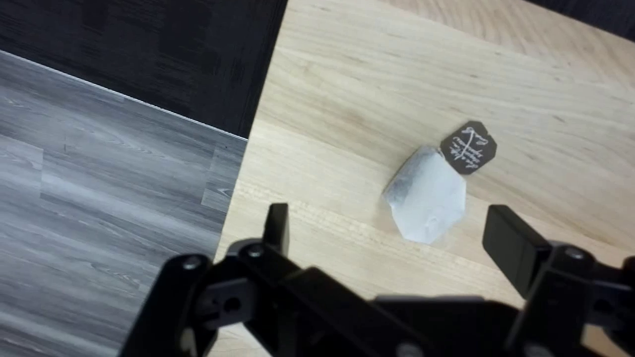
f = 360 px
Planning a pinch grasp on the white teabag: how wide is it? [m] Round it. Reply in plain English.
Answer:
Something like 0.04 meters.
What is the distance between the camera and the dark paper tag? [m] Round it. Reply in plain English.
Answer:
About 0.22 meters.
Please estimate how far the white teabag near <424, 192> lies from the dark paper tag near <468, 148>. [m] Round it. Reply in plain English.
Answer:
0.05 meters or so.
